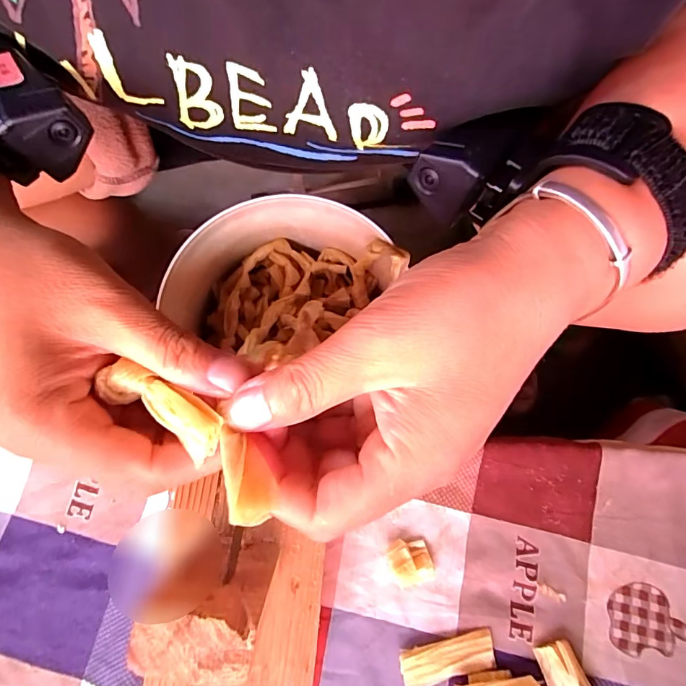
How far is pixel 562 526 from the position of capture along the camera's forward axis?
0.284 metres

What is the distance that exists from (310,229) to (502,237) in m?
0.383

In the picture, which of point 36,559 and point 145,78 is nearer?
point 145,78

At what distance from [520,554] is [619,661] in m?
0.082

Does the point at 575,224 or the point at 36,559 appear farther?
the point at 36,559

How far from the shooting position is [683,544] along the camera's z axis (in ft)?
0.940

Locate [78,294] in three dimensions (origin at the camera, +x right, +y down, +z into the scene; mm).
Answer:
(-92, -17, 150)

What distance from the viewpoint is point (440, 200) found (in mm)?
197

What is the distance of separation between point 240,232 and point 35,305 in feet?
1.203

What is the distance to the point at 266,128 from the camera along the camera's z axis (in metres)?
0.230

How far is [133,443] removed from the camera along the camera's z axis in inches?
5.96

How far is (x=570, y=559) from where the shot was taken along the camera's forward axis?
0.280 m

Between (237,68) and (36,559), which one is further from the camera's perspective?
(36,559)

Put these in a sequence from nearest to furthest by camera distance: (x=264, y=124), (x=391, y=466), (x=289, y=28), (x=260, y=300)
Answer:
(x=391, y=466) < (x=289, y=28) < (x=264, y=124) < (x=260, y=300)

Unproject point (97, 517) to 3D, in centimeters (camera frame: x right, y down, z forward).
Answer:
(-15.5, 11.0, 27.1)

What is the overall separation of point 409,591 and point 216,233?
378mm

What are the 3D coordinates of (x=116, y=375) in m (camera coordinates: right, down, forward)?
(-0.083, 0.012, 0.159)

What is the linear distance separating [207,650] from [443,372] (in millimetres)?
121

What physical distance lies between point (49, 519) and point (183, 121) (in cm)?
25.1

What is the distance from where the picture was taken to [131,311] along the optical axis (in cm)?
15.5

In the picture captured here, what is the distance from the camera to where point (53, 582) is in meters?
0.260

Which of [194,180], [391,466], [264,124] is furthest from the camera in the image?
[194,180]

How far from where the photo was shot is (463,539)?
28.0 cm
